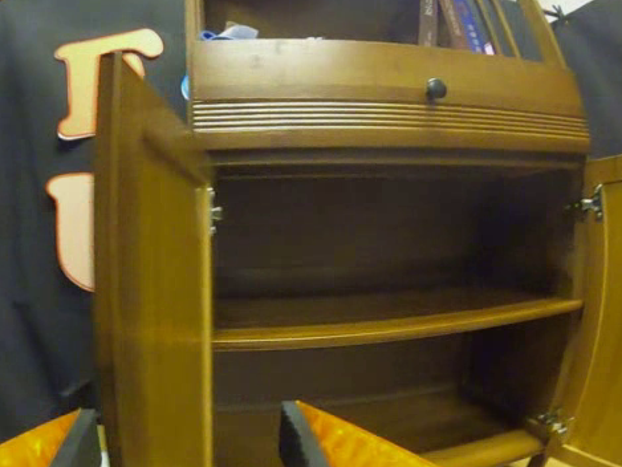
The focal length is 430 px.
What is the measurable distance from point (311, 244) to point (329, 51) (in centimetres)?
44.5

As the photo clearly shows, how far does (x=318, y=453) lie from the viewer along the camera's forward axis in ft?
0.354

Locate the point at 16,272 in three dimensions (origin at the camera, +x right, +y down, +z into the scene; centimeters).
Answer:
(-68.4, 11.5, 82.1)

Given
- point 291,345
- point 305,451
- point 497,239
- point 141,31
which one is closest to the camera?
point 305,451

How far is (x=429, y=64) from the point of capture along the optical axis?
467 millimetres

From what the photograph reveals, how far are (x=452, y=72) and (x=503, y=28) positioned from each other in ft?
1.110

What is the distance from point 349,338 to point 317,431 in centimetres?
33.2

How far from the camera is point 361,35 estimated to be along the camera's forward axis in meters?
0.910

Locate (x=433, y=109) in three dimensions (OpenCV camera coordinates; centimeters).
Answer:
(14.9, -15.6, 46.1)

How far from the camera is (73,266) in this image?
815mm

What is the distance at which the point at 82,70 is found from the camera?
0.839 meters

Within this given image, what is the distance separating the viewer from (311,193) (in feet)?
2.635

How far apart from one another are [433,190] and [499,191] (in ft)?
0.457

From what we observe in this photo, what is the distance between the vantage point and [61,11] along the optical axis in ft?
2.793

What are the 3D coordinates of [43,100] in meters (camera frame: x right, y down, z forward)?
(-0.622, -0.371, 0.818)

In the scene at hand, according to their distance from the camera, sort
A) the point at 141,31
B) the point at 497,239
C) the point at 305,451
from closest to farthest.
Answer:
1. the point at 305,451
2. the point at 497,239
3. the point at 141,31

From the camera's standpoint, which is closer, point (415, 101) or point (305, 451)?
point (305, 451)

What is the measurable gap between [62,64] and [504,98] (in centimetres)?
96.1

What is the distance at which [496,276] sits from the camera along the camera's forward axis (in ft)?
2.525

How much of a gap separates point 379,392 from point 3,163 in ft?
3.446

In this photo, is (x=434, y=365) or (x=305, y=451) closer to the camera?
(x=305, y=451)

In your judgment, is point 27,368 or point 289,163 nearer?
point 289,163

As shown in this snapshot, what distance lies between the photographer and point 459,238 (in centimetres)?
83.9
